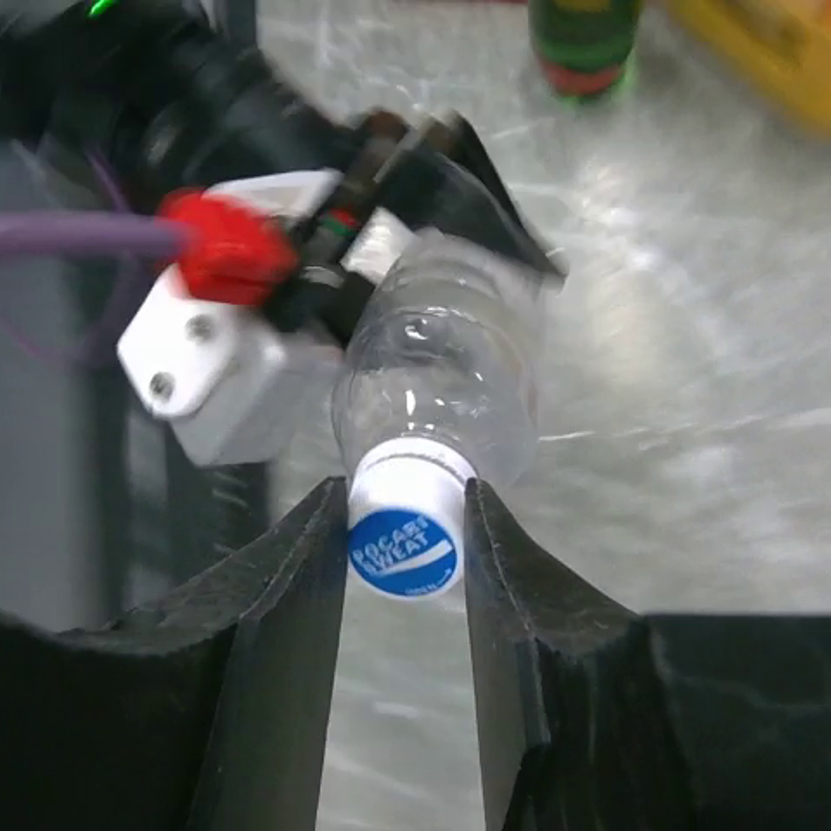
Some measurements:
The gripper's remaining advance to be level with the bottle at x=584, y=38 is 0.34 m.
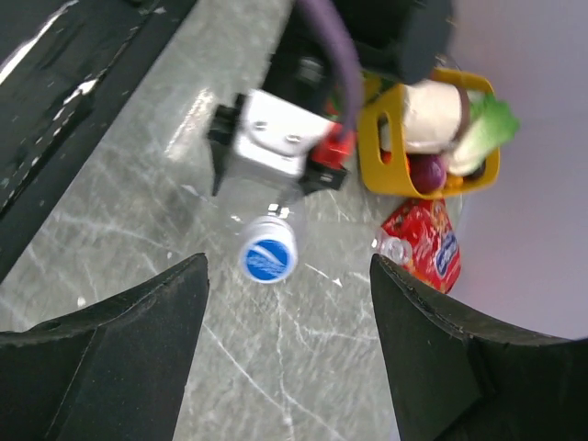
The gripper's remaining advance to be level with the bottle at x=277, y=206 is 0.08 m.
